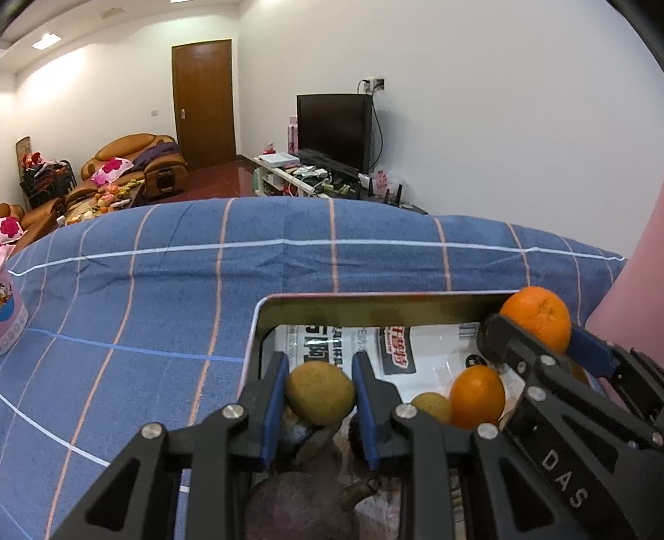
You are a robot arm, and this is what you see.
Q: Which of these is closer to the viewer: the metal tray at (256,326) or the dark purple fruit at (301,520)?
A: the dark purple fruit
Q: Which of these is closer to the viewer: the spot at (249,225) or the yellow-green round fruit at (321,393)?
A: the yellow-green round fruit at (321,393)
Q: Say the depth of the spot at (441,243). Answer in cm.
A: 21.0 centimeters
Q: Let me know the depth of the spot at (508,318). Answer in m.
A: 0.114 meters
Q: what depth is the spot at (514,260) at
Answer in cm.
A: 20.8 centimeters
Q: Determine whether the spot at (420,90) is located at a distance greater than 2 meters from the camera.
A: no
